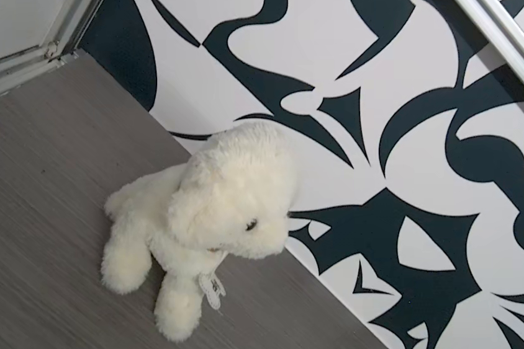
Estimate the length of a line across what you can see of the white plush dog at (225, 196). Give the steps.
True span ≈ 22.6 cm
Opposite edges: (118, 294), (289, 138)
Span in the image = √((289 - 118)² + (294 - 138)²) = 231 px
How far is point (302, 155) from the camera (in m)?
0.64
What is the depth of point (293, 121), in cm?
61.5
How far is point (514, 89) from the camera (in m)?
0.52
